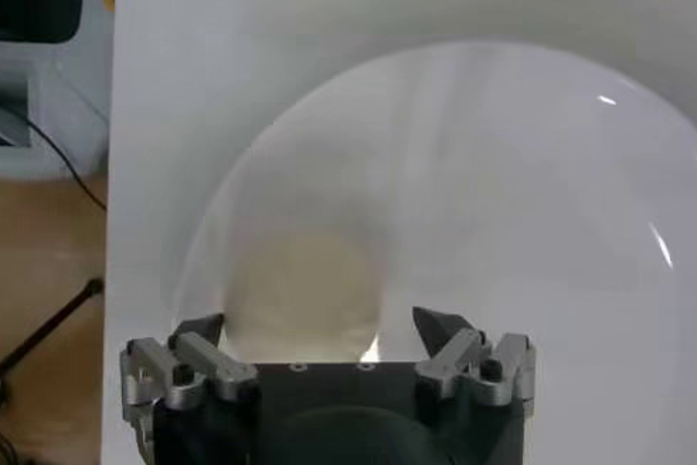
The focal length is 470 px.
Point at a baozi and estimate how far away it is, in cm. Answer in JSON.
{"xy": [303, 291], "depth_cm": 24.8}
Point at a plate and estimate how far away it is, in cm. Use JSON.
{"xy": [523, 228], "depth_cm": 24.9}
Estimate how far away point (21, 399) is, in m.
0.949
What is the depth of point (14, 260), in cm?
94.5
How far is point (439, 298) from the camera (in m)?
0.251
